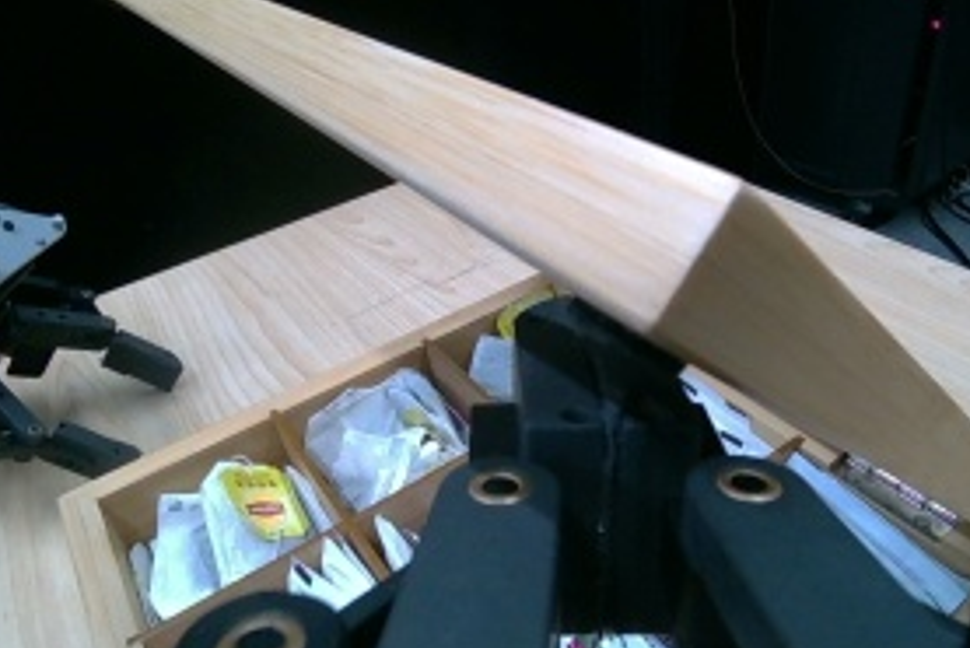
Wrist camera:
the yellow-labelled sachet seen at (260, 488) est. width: 2.1 centimetres
